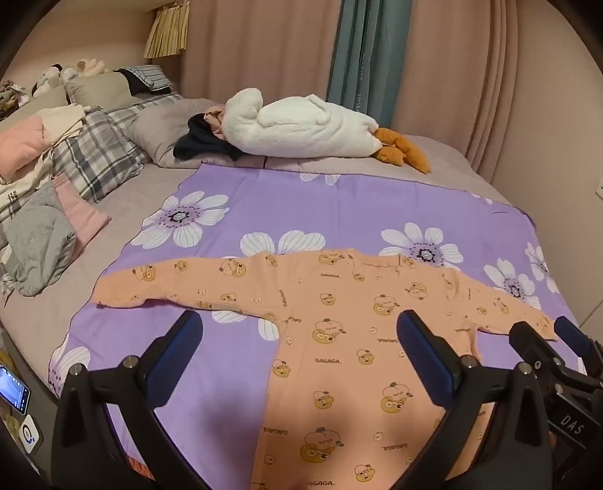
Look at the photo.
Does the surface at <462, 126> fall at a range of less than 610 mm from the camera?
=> No
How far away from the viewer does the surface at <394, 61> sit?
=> ~952 mm
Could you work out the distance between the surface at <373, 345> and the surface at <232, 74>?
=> ~1584 mm
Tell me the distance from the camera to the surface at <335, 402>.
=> ~234 mm
